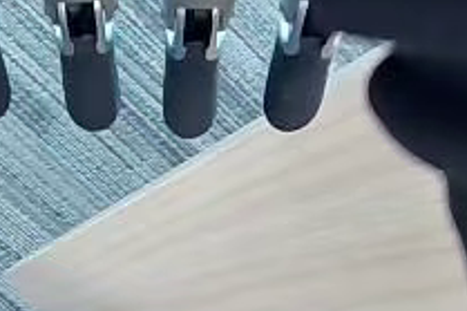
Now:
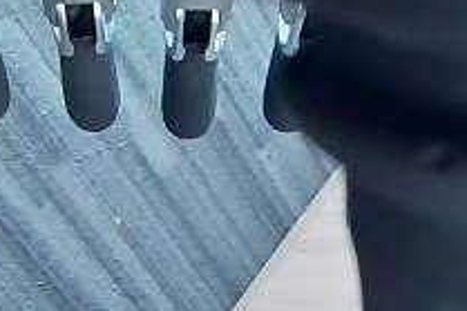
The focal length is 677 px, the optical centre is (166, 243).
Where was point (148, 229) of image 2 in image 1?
hidden
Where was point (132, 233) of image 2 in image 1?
hidden
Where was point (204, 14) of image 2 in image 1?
on the gripper
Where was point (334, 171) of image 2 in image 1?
out of view
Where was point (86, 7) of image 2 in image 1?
on the gripper
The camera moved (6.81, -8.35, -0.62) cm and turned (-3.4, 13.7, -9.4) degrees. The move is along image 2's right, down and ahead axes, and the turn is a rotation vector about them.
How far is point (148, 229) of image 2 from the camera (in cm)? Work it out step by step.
Match in image 1: hidden, so can't triangulate
Depth ≈ 83.3 cm
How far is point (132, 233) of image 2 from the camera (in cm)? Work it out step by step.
Match in image 1: hidden, so can't triangulate
Depth ≈ 81.8 cm
